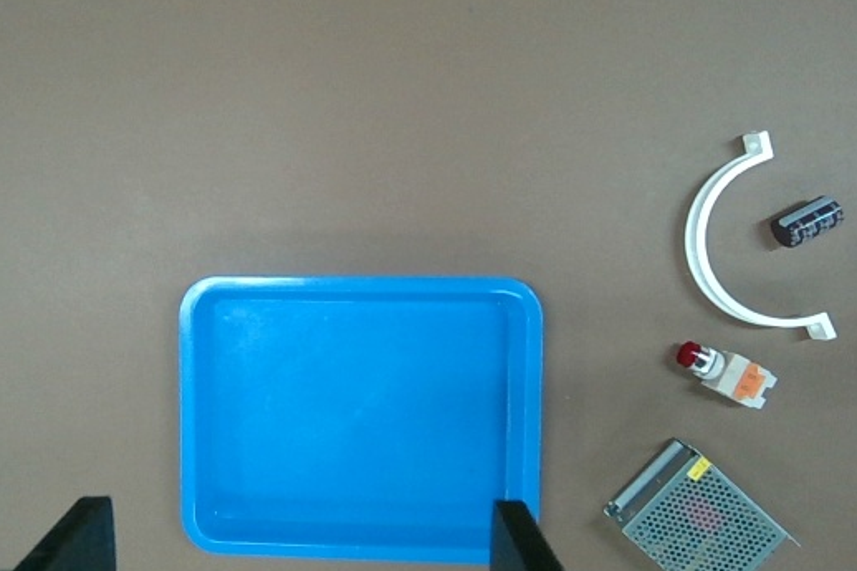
Question: Which way should I slide the crop box to centre the capacitor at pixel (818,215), right or left?
A. right
B. left
Answer: A

Question: For a narrow frame that holds only half the photo, left or right, which half should go in so the capacitor is included?
A. left
B. right
Answer: B

